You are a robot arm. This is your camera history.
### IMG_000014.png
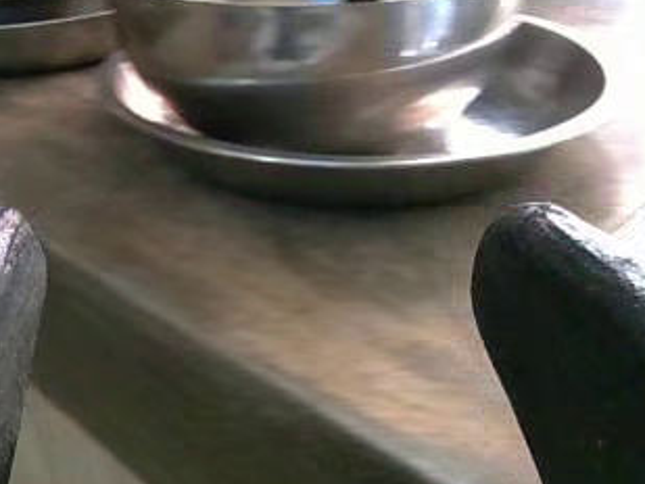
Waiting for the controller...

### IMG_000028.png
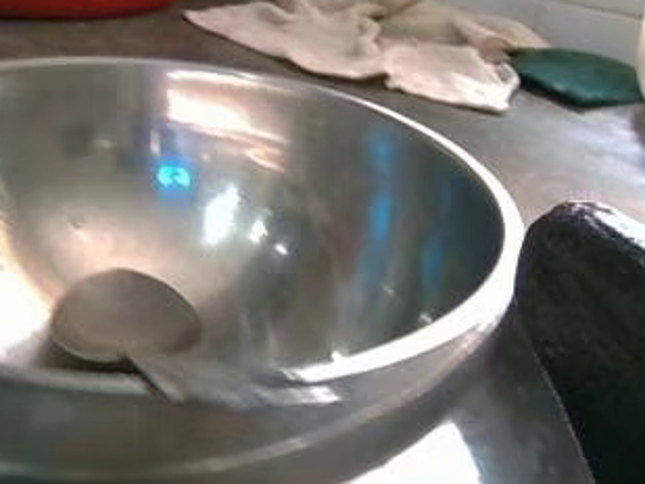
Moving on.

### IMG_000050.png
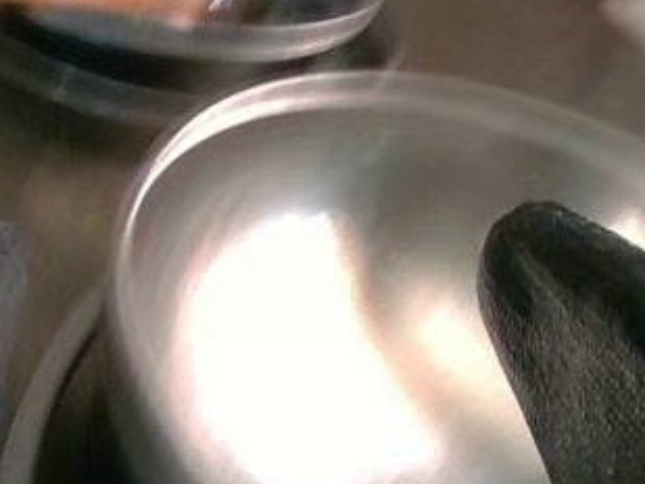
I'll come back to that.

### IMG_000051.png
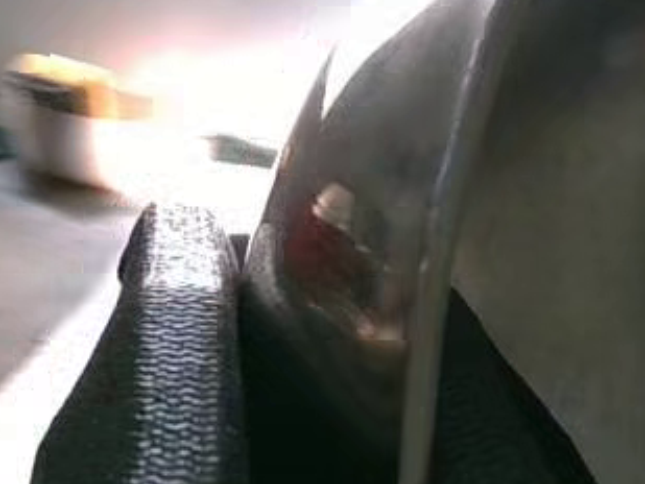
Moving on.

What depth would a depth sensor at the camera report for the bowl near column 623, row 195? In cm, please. ~15.3 centimetres.
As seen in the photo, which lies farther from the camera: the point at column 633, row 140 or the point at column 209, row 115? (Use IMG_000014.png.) The point at column 633, row 140.
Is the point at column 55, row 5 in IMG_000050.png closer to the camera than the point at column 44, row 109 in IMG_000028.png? No.
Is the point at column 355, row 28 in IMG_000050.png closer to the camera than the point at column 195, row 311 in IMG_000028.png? No.
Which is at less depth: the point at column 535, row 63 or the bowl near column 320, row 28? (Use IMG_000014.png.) The bowl near column 320, row 28.
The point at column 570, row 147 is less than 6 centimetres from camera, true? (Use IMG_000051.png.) No.
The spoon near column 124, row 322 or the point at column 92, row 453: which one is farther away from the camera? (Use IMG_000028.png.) The spoon near column 124, row 322.
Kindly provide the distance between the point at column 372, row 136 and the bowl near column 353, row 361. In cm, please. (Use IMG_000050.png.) ~5.4 centimetres.
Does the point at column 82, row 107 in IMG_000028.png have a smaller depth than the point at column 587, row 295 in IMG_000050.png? No.
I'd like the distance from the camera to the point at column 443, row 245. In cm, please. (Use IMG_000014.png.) ~25.3 centimetres.
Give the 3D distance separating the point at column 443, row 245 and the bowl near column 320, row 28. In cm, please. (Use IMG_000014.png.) ~7.2 centimetres.
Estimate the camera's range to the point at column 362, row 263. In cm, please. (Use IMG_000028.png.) ~19.9 centimetres.
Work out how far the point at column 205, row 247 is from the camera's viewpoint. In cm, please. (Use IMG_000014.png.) ~25.1 centimetres.
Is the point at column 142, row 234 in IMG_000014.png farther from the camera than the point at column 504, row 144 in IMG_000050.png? Yes.
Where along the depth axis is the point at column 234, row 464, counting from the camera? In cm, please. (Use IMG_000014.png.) ~22.1 centimetres.
